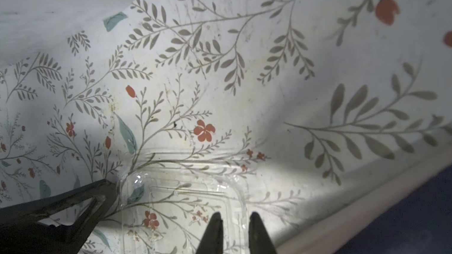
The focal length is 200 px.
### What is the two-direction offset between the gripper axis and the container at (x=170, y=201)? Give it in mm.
Left: 51 mm, down: 37 mm

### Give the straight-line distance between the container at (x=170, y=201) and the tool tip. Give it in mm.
Approximately 76 mm

